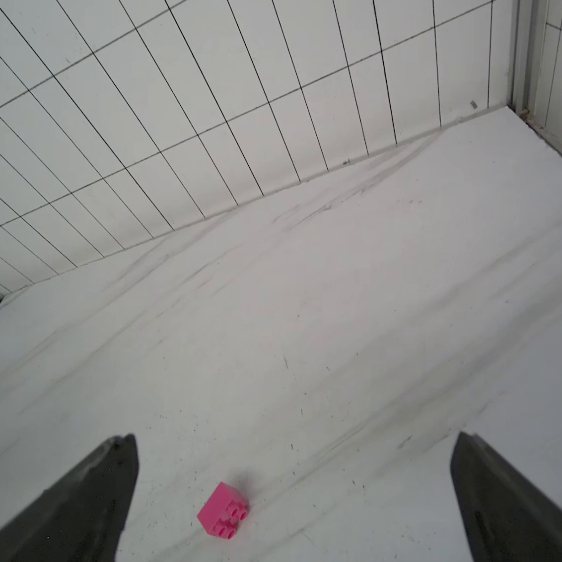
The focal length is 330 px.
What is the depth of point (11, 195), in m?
0.64
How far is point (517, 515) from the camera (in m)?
0.07
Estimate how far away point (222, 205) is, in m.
0.66
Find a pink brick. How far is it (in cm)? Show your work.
Location: (224, 510)
Edge pixels: (207, 500), (239, 523)
Size in pixels = √((239 − 207)² + (523 − 500)²) = 39 px
Physical size ≈ 3.6 cm
Depth = focal length × physical size / size in pixels = 330 × 3.6 / 39 = 30.5 cm
